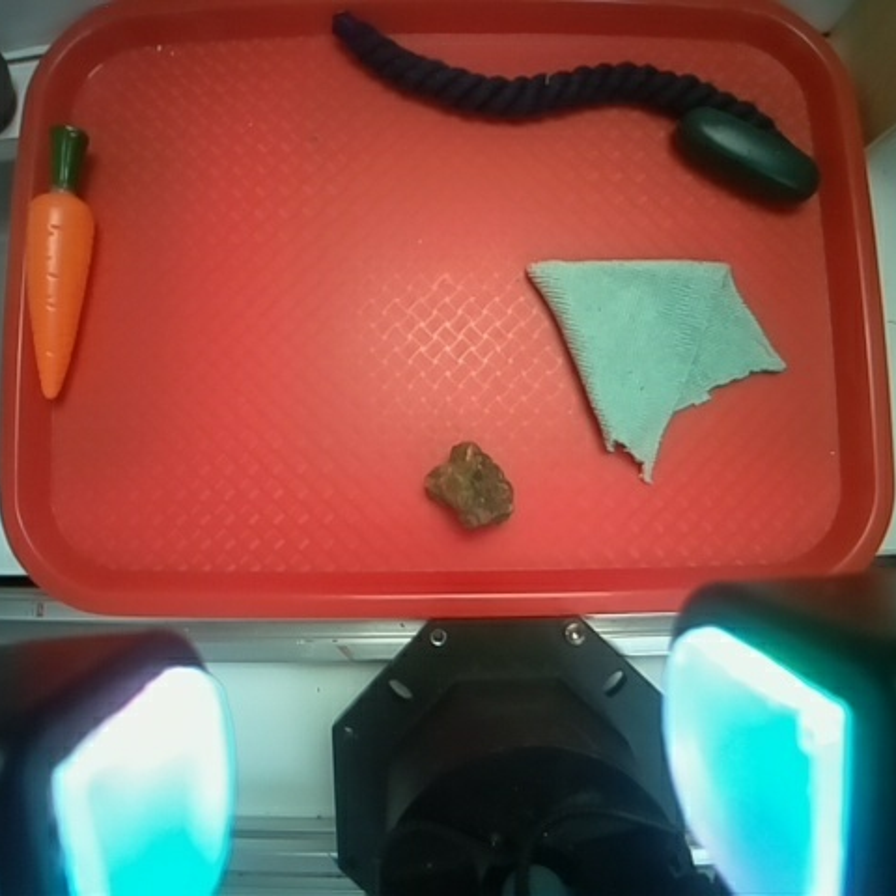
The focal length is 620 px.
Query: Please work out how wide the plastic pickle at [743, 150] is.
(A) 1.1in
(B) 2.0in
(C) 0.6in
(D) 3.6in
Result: A
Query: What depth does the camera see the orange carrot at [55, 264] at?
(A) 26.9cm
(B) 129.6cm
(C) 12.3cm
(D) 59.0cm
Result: A
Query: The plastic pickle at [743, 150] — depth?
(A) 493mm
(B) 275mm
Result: B
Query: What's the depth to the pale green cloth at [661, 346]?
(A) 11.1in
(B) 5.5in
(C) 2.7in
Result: A
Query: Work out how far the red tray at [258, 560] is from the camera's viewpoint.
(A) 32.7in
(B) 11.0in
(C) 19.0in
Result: B
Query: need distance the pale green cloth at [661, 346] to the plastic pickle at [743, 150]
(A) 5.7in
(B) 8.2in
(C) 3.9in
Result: C
